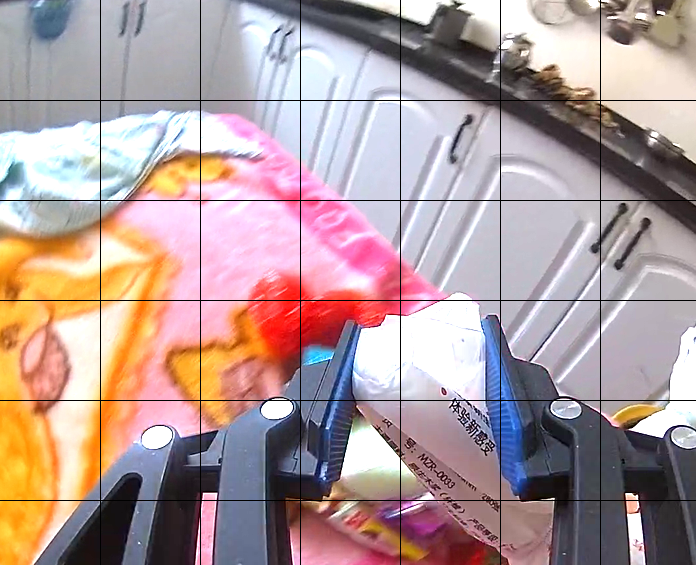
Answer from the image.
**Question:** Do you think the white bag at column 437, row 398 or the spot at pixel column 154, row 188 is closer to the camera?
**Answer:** the white bag at column 437, row 398

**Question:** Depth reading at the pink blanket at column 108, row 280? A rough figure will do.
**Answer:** 340 mm

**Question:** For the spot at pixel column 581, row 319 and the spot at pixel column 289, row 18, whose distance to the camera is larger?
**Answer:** the spot at pixel column 289, row 18

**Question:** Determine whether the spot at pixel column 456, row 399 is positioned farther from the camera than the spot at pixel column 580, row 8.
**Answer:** no

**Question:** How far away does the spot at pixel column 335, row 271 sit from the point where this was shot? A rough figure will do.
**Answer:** 441 mm

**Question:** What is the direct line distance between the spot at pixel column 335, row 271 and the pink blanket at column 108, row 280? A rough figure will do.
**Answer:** 241 mm

